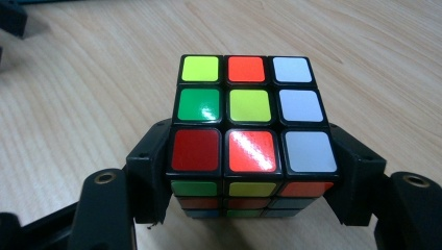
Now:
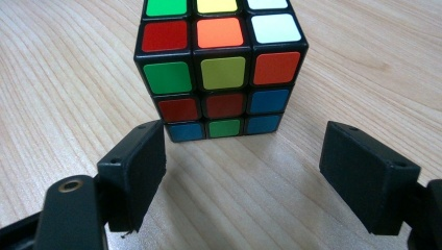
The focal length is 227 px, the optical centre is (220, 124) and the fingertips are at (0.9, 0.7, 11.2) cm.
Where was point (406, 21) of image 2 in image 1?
[405, 111]
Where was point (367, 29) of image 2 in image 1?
[366, 119]
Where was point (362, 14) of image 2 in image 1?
[362, 97]
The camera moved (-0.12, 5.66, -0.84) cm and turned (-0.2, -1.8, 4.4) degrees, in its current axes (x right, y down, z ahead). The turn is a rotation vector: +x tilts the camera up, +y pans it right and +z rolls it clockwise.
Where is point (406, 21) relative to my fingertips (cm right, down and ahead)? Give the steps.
Match in image 1: (405, 111)
Lens distortion: small
Corrected for the turn = (405, 111) rotated by (0.2, 1.8, -4.4) degrees = (416, 95)
Shift in y = 95 - 21 = 74 px
Pixels from centre = 95 - 124 = -29 px
Depth = (focal length · move down - pixels from centre · move ahead) / shift = (227 · 5.66 - (-29) · (-0.84)) / 74 = (1284.82 - 24.36) / 74 = 1260.46 / 74 = 17.0 cm
Right of the camera = (x - centre x) · depth / focal length = (406 - 220) · 17.0 / 227 = 13.9 cm
Down from the camera = (y - centre y) · depth / focal length = (21 - 124) · 17.0 / 227 = -7.7 cm
Offset = (right, down, depth) - fingertips = (13.9, -7.7, 17.0) - (0.9, 0.7, 11.2) = (13.0, -8.4, 5.8) cm
Is that point where the fingertips would close? no
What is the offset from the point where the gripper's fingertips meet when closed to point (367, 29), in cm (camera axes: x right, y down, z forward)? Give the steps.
Match in image 1: (366, 119)
Lens distortion: small
Corrected for the turn = (366, 119) rotated by (0.2, 1.8, -4.4) degrees = (375, 106)
Shift in y = 106 - 29 = 77 px
Pixels from centre = 106 - 124 = -18 px
Depth = (focal length · move down - pixels from centre · move ahead) / shift = (227 · 5.66 - (-18) · (-0.84)) / 77 = (1284.82 - 15.12) / 77 = 1269.7 / 77 = 16.5 cm
Right of the camera = (x - centre x) · depth / focal length = (367 - 220) · 16.5 / 227 = 10.7 cm
Down from the camera = (y - centre y) · depth / focal length = (29 - 124) · 16.5 / 227 = -6.9 cm
Offset = (right, down, depth) - fingertips = (10.7, -6.9, 16.5) - (0.9, 0.7, 11.2) = (9.8, -7.6, 5.3) cm
Is that point where the fingertips would close? no
